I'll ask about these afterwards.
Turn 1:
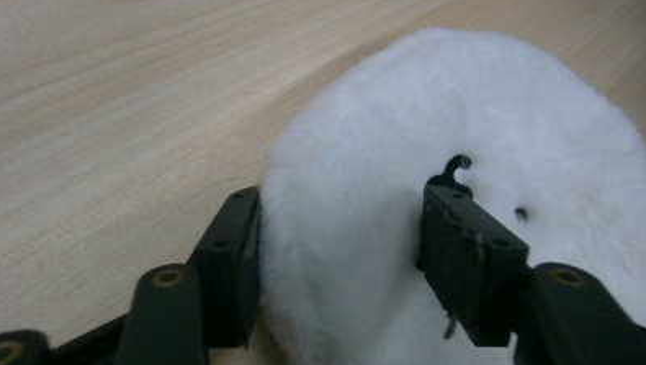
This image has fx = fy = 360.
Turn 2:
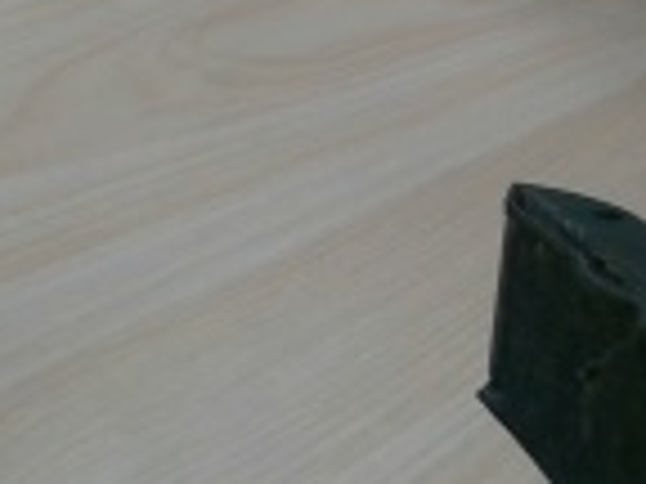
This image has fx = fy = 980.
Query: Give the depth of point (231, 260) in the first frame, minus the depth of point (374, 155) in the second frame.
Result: -18.0 centimetres
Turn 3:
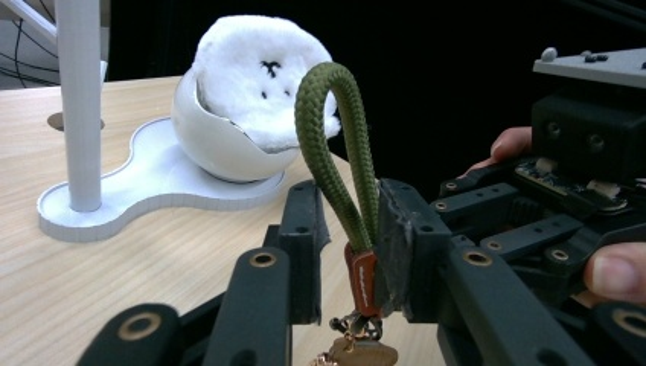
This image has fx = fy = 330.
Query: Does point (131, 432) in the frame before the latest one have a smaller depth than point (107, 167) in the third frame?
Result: yep
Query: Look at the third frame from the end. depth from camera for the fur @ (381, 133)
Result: 9.5 centimetres
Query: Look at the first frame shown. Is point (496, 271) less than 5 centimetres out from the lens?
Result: nope
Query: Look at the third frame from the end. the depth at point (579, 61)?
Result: 17.6 centimetres
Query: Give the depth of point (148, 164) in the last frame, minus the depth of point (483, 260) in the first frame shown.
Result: 25.2 centimetres
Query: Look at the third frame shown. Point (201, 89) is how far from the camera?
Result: 28.3 centimetres
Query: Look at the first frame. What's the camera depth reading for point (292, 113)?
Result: 12.1 centimetres
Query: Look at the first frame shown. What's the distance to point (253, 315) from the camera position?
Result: 7.6 centimetres
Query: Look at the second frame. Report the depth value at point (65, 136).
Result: 21.6 centimetres
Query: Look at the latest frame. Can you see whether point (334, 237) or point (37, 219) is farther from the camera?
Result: point (334, 237)
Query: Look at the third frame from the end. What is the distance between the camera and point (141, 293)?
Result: 5.8 centimetres
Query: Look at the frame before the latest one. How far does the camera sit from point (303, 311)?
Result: 19.8 centimetres
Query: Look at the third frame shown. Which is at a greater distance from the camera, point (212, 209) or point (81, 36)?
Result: point (212, 209)
